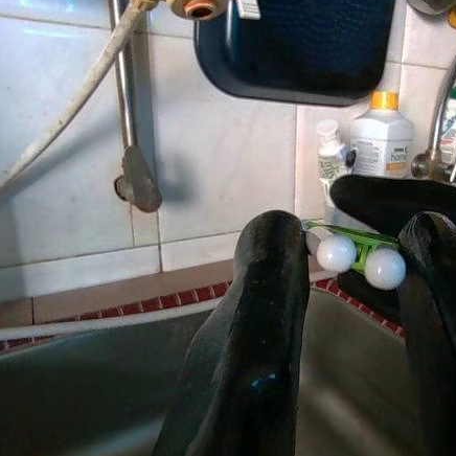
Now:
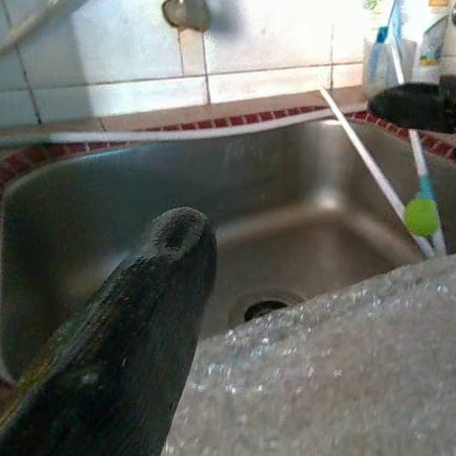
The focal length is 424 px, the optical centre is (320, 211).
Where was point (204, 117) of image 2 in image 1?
[151, 295]
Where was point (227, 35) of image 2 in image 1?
[183, 203]
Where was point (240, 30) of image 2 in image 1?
[196, 198]
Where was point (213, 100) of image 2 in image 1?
[166, 269]
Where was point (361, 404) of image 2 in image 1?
out of view
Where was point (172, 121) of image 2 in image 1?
[113, 303]
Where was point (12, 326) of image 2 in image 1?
out of view
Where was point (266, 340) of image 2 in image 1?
out of view
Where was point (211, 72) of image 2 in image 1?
[165, 240]
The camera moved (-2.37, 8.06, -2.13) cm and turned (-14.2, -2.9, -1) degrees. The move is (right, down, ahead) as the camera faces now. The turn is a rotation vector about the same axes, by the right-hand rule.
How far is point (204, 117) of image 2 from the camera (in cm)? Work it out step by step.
In image 1: (151, 295)
Lens distortion: small
With the camera's turn undone = (151, 295) rotated by (14.2, 2.9, 1) degrees = (178, 186)
Shift in y = 186 - 117 = 69 px
Pixels from centre = 186 - 211 = -25 px
Depth = (focal length * move down - pixels from centre * move ahead) / shift = (424 * 8.06 - (-25) * (-2.13)) / 69 = (3417.44 - 53.25) / 69 = 3364.19 / 69 = 48.8 cm
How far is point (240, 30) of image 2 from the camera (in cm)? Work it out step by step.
In image 1: (196, 198)
Lens distortion: small
With the camera's turn undone = (196, 198) rotated by (14.2, 2.9, 1) degrees = (216, 89)
Shift in y = 89 - 30 = 59 px
Pixels from centre = 89 - 211 = -122 px
Depth = (focal length * move down - pixels from centre * move ahead) / shift = (424 * 8.06 - (-122) * (-2.13)) / 59 = (3417.44 - 259.86) / 59 = 3157.58 / 59 = 53.5 cm
